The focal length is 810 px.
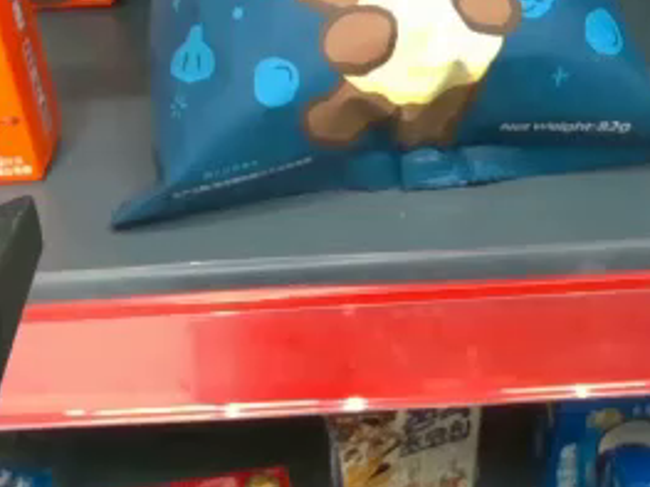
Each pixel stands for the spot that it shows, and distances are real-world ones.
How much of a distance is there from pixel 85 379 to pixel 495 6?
0.519 feet

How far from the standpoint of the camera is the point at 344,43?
0.23 m

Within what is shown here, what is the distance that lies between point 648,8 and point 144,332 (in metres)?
0.30

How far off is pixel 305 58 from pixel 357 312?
0.239 ft

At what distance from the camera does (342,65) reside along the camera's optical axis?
22.9 cm

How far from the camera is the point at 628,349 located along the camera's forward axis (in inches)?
9.61

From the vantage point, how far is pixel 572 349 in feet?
0.80

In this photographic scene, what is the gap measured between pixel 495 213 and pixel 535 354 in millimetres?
44

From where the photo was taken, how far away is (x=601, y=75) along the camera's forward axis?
251mm

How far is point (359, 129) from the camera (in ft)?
0.79

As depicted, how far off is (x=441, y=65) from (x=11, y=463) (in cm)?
37.9

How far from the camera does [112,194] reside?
26.3 cm

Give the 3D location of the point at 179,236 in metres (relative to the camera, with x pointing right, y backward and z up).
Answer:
(-0.044, -0.244, 0.002)

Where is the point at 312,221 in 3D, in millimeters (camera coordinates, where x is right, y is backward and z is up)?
(-4, -249, 7)

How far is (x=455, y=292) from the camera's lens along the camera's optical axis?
233 millimetres

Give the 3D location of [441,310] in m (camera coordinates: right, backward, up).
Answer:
(0.033, -0.235, -0.019)

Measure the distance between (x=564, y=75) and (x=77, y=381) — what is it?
169 mm

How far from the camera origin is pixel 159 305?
22.6 cm
